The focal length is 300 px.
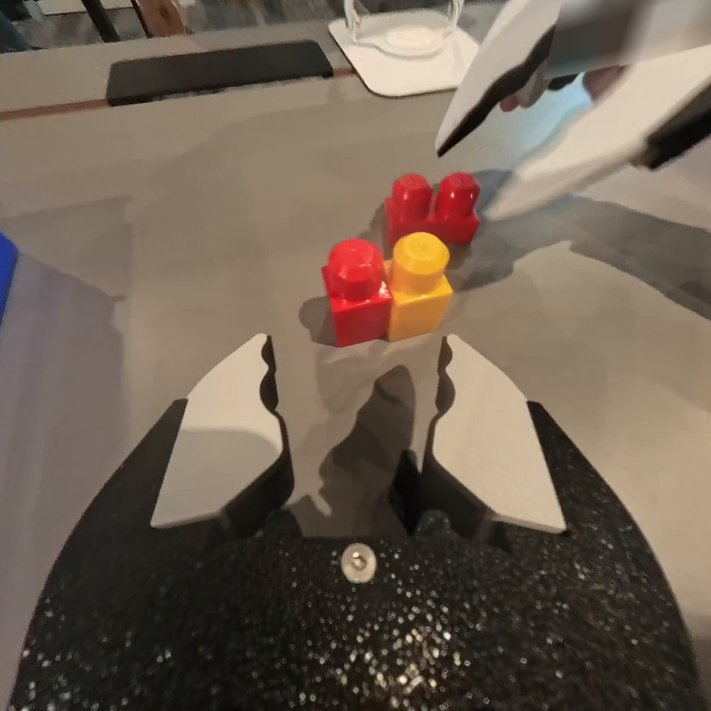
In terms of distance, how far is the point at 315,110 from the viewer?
31.4 centimetres

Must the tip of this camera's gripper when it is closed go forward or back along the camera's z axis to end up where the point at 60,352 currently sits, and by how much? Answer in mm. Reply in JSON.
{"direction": "forward", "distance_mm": 37}

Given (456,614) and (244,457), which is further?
(244,457)

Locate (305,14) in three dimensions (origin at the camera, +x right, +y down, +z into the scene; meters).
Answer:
(-0.395, -2.704, 2.364)

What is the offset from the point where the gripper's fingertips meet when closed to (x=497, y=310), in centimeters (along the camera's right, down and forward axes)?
(9.3, -2.1, 5.3)

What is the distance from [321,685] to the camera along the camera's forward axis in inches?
1.50

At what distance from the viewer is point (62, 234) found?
228 millimetres

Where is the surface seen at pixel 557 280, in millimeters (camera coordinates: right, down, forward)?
(142, -53, 209)

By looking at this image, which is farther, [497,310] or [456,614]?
[497,310]

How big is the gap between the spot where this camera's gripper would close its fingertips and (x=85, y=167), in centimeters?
31.6

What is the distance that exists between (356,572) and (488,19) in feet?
2.215

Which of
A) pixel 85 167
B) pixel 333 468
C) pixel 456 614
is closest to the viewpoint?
pixel 456 614

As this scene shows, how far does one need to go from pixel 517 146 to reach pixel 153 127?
35.8 cm

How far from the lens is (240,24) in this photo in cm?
226.2

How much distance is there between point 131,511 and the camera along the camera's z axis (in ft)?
0.199

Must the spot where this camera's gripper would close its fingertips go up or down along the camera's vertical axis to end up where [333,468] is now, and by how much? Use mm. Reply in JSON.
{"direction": "down", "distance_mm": 66}

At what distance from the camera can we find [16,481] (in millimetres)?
147

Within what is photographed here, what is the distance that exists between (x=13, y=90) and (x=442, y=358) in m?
0.552

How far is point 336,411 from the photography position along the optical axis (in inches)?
6.51

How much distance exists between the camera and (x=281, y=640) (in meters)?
0.042

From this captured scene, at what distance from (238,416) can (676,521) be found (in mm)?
203

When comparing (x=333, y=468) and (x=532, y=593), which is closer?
(x=532, y=593)

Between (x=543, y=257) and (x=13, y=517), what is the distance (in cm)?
34.3

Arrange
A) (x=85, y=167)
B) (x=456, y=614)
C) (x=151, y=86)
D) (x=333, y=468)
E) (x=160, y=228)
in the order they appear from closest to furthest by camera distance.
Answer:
1. (x=456, y=614)
2. (x=333, y=468)
3. (x=160, y=228)
4. (x=85, y=167)
5. (x=151, y=86)

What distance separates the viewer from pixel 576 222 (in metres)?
0.236

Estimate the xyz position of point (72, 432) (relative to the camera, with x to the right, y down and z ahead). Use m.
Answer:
(-0.151, 0.041, 0.159)

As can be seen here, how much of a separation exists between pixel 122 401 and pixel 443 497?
0.590ft
